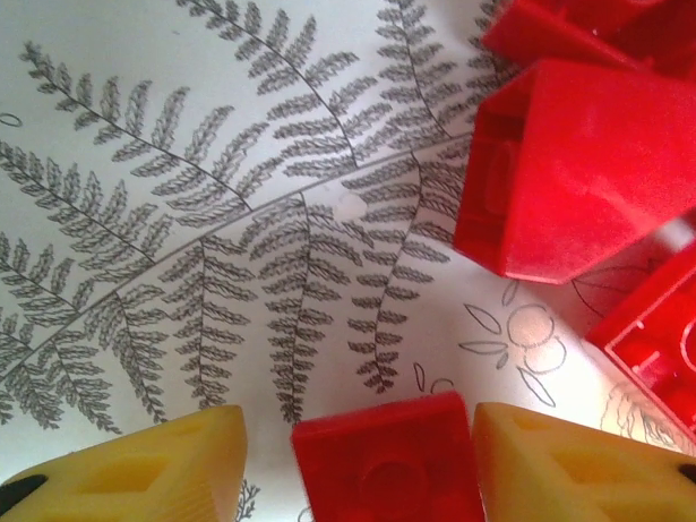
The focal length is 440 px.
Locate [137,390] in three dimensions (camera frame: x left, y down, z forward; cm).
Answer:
(4.9, 3.0, 10.2)

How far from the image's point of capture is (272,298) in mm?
99

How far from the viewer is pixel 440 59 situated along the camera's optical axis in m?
0.09

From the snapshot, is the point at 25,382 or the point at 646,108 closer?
the point at 646,108

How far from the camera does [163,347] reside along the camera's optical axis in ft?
0.33

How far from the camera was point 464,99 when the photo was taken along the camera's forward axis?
92 mm

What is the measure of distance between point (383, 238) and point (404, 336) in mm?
23

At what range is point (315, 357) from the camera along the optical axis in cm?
10.1

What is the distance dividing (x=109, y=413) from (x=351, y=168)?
8.0cm

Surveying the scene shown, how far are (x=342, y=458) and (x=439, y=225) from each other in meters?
0.05

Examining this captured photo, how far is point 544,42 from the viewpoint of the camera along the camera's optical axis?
0.07 m

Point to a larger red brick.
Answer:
[585, 177]

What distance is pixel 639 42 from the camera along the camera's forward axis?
0.238ft

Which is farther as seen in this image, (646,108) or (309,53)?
(309,53)

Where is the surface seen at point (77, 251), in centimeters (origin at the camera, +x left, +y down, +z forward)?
(6.0, -0.2, 9.8)

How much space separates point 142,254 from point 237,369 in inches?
1.32

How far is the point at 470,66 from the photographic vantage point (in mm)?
91

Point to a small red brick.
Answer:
(387, 459)
